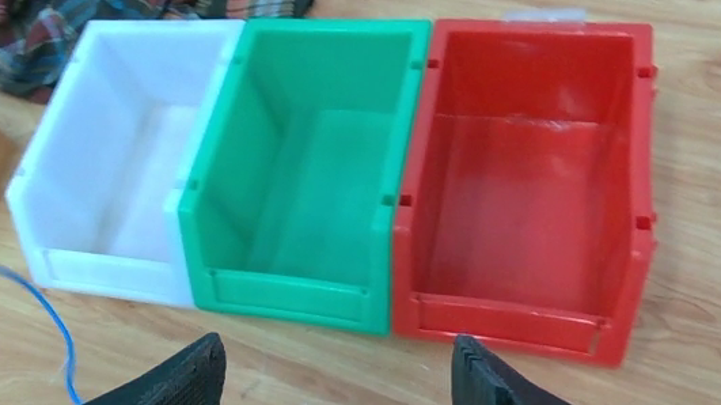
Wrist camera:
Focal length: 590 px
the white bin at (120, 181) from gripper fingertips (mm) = 346
